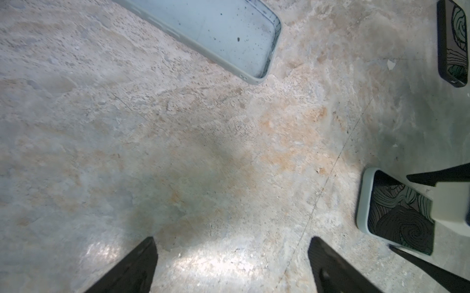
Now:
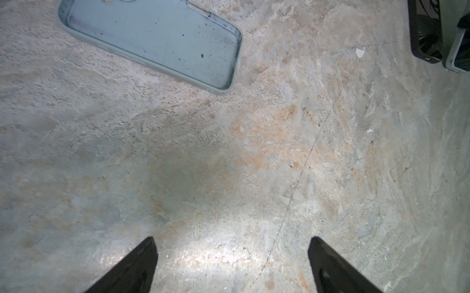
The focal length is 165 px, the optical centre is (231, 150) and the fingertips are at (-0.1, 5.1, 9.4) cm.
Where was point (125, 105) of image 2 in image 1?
[152, 78]
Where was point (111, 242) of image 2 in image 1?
[119, 231]
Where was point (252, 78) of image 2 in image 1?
[285, 72]
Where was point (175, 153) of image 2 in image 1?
[200, 140]
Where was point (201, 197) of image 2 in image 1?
[223, 192]
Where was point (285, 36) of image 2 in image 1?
[322, 35]
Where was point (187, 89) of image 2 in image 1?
[219, 73]
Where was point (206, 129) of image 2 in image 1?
[234, 119]
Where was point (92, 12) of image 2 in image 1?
out of view
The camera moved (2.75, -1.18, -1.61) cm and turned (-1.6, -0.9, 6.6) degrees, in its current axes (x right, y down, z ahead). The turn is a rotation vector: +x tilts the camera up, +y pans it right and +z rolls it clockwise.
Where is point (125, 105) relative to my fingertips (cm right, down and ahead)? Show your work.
Same point in image 1: (152, 78)
Lens distortion: small
Without the rotation = (152, 78) rotated by (1.6, 0.9, -6.6) degrees = (146, 83)
Shift in y = 83 − 105 = -22 px
Pixels from centre = 83 − 150 = -67 px
Depth = (focal length × move down − pixels from centre × move ahead) / shift = (165 × (-1.18) − (-67) × (-1.61)) / (-22) = (-194.7 − 107.87) / (-22) = -302.57 / (-22) = 13.8 cm
Right of the camera ≈ -8.8 cm
Down from the camera ≈ -3.5 cm
From the fingertips = (right, down, depth) − fingertips = (-8.8, -3.5, 13.8) − (-0.1, 5.1, 9.4) = (-8.7, -8.6, 4.4) cm
If I closed now, would that point be between the fingertips? no
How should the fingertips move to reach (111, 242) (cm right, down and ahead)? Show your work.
Same point in image 1: (119, 231)
Lens distortion: small
Without the rotation = (119, 231) rotated by (1.6, 0.9, -6.6) degrees = (134, 236)
Shift in x = 134 − 111 = 23 px
Pixels from centre = 134 − 231 = -97 px
Depth = (focal length × move right − pixels from centre × move ahead) / shift = (165 × 2.75 − (-97) × (-1.61)) / 23 = (453.75 − 156.17) / 23 = 297.58 / 23 = 12.9 cm
Right of the camera ≈ -9.4 cm
Down from the camera ≈ 6.7 cm
From the fingertips = (right, down, depth) − fingertips = (-9.4, 6.7, 12.9) − (-0.1, 5.1, 9.4) = (-9.3, 1.6, 3.5) cm
If I closed now, would that point be between the fingertips? no
